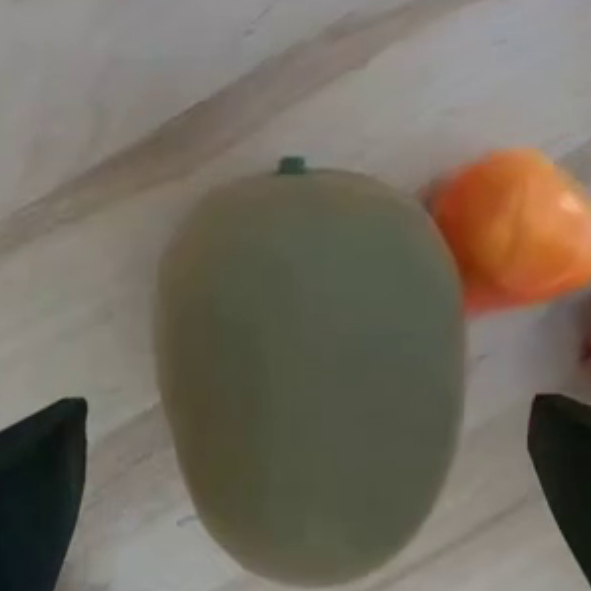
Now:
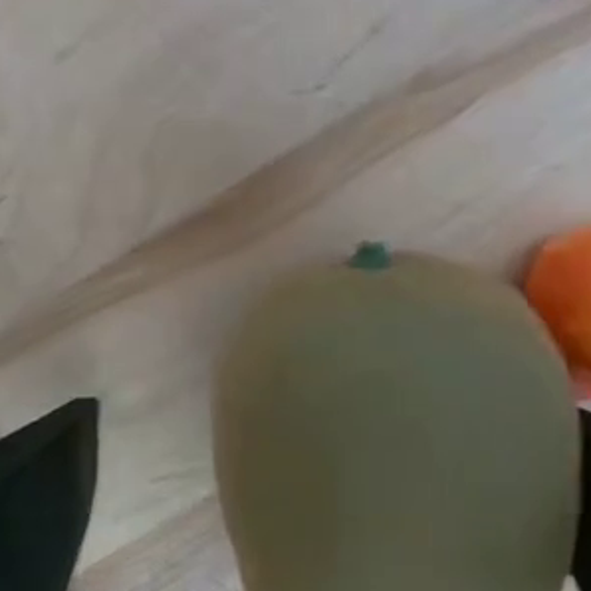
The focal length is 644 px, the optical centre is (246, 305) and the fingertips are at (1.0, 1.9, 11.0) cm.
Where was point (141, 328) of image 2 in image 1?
[90, 247]
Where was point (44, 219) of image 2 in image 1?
[0, 147]
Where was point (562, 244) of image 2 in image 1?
[458, 173]
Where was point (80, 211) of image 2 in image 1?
[32, 139]
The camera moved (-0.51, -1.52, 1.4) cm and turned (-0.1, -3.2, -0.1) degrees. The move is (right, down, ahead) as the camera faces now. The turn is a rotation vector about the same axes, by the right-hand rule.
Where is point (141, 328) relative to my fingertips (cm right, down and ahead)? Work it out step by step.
Match in image 1: (90, 247)
Lens distortion: small
Corrected for the turn = (90, 247) rotated by (0.1, 3.2, 0.1) degrees = (128, 246)
Parallax in y = 246 - 328 = -82 px
Pixels from centre = 246 - 305 = -59 px
Depth = (focal length · move down - pixels from centre · move ahead) / parallax = (644 · (-1.52) - (-59) · 1.4) / (-82) = (-978.88 - (-82.6)) / (-82) = -896.28 / (-82) = 10.9 cm
Right of the camera = (x - centre x) · depth / focal length = (141 - 246) · 10.9 / 644 = -1.8 cm
Down from the camera = (y - centre y) · depth / focal length = (328 - 305) · 10.9 / 644 = 0.4 cm
From the fingertips = (right, down, depth) - fingertips = (-1.8, 0.4, 10.9) - (1.0, 1.9, 11.0) = (-2.8, -1.5, -0.1) cm
Between the fingers? maybe
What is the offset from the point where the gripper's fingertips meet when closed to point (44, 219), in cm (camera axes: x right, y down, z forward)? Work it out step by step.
Match in image 1: (0, 147)
Lens distortion: small
Corrected for the turn = (0, 147) rotated by (0.1, 3.2, 0.1) degrees = (41, 148)
Parallax in y = 148 - 219 = -71 px
Pixels from centre = 148 - 305 = -157 px
Depth = (focal length · move down - pixels from centre · move ahead) / parallax = (644 · (-1.52) - (-157) · 1.4) / (-71) = (-978.88 - (-219.8)) / (-71) = -759.08 / (-71) = 10.7 cm
Right of the camera = (x - centre x) · depth / focal length = (44 - 246) · 10.7 / 644 = -3.4 cm
Down from the camera = (y - centre y) · depth / focal length = (219 - 305) · 10.7 / 644 = -1.4 cm
From the fingertips = (right, down, depth) - fingertips = (-3.4, -1.4, 10.7) - (1.0, 1.9, 11.0) = (-4.4, -3.3, -0.3) cm
Between the fingers? no
